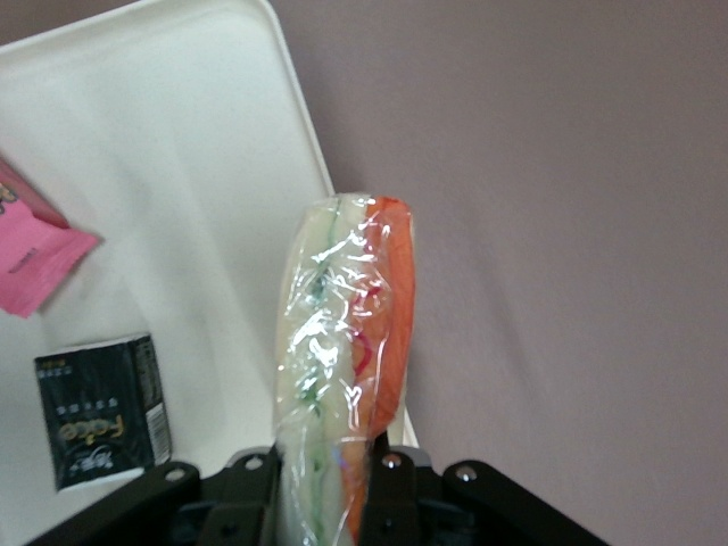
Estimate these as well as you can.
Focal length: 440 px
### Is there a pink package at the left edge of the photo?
Yes, there is.

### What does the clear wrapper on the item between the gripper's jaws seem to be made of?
Clear plastic

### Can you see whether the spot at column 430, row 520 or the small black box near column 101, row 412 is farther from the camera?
small black box near column 101, row 412

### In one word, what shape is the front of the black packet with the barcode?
Rectangular

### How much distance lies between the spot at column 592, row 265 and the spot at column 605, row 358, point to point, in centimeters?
5.6

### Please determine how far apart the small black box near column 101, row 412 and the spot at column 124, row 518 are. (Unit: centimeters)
16.4

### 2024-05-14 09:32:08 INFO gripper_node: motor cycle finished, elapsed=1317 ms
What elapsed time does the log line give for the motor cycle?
1317 ms

